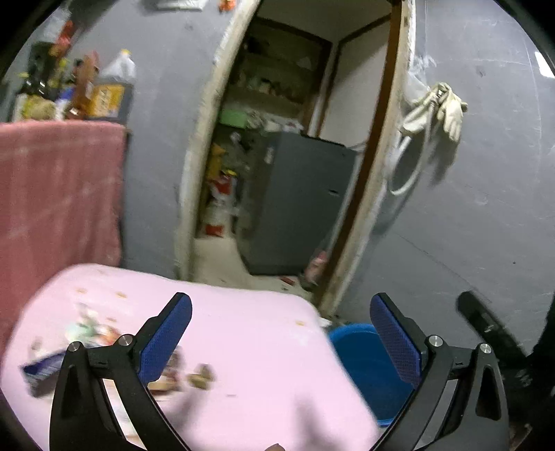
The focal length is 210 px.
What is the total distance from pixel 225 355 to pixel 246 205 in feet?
4.04

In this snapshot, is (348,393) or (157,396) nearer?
(157,396)

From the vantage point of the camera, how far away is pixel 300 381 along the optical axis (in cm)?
20.4

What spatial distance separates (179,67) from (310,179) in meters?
0.85

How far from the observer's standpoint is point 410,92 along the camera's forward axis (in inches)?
23.21

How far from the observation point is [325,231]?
4.220ft

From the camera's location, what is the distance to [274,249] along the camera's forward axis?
123.3 centimetres

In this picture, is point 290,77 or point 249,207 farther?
point 290,77

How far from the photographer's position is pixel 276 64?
4.935 feet

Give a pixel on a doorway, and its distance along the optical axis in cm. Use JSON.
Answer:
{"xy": [295, 139], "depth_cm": 99.1}

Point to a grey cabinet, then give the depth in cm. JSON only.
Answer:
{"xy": [298, 201], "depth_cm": 114.6}

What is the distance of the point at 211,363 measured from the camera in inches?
7.96

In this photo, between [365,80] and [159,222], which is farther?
[365,80]

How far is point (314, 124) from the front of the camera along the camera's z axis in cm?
173.1

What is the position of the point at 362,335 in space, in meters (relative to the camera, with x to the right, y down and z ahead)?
(0.201, 0.244, 0.440)

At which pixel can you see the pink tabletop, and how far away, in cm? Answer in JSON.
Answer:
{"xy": [243, 347], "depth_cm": 23.7}

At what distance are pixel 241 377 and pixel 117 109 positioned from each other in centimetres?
67.3

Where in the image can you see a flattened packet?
[42,371]

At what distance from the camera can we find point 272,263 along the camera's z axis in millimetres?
1276

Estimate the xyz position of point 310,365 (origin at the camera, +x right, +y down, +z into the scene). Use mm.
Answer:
(41, 167, 230)

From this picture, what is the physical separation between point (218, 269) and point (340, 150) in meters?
1.01
